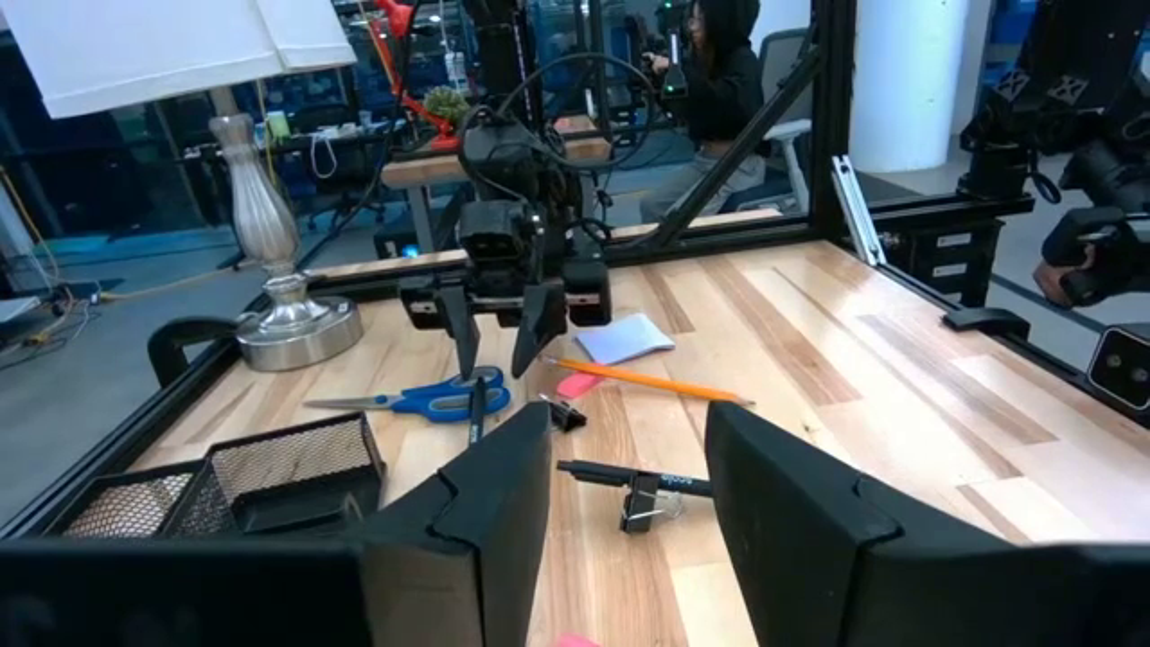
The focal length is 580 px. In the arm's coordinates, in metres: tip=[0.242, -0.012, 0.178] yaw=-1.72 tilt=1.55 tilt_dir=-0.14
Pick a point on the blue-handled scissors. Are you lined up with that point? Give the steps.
Blue-handled scissors: pixel (437, 401)
Where the gripper would land, going straight down: below the image
Gap right in the image ~ -0.147 m
Gap up in the image ~ 0.328 m
Image right, in the arm's axes = (cos(yaw), sin(yaw)) = (cos(-1.72), sin(-1.72)) = (-0.149, -0.989)
Image up, in the arm's axes = (-sin(yaw), cos(yaw)) = (0.989, -0.149)
Move = gap right * image right + gap up * image up = -0.147 * (-0.149, -0.989) + 0.328 * (0.989, -0.149) = (0.346, 0.097) m
Target = tip + move = (0.242, -0.012) + (0.346, 0.097) = (0.588, 0.085) m
Length of the move = sqrt(0.346**2 + 0.097**2) = 0.359 m
Lined up (within 0.02 m)? 0.359 >= 0.02, so no
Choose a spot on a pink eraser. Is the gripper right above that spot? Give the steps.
Pink eraser: pixel (577, 383)
Where the gripper would land, going straight down: below the image
Gap right in the image ~ -0.033 m
Gap up in the image ~ 0.354 m
Image right, in the arm's axes = (cos(yaw), sin(yaw)) = (cos(-1.72), sin(-1.72)) = (-0.149, -0.989)
Image up, in the arm's axes = (-sin(yaw), cos(yaw)) = (0.989, -0.149)
Move = gap right * image right + gap up * image up = -0.033 * (-0.149, -0.989) + 0.354 * (0.989, -0.149) = (0.355, -0.020) m
Target = tip + move = (0.242, -0.012) + (0.355, -0.020) = (0.597, -0.032) m
Length of the move = sqrt(0.355**2 + (-0.020)**2) = 0.356 m
Lined up (within 0.02 m)? 0.356 >= 0.02, so no
